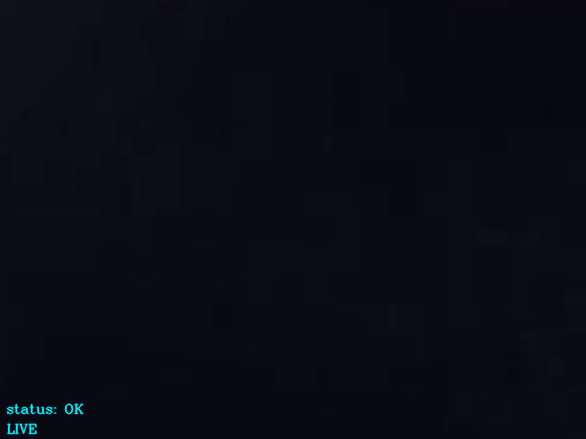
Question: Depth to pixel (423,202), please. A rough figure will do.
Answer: Roughly 37 cm.

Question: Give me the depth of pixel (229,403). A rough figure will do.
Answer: Roughly 34 cm.

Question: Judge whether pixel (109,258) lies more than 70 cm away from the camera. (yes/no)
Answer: No.

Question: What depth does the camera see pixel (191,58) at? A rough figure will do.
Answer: Roughly 47 cm.

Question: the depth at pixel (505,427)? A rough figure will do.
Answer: Roughly 31 cm.

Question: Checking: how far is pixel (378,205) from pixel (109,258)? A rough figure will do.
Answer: Roughly 11 cm.

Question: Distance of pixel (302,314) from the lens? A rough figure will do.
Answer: Roughly 36 cm.

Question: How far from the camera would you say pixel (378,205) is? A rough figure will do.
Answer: Roughly 38 cm.

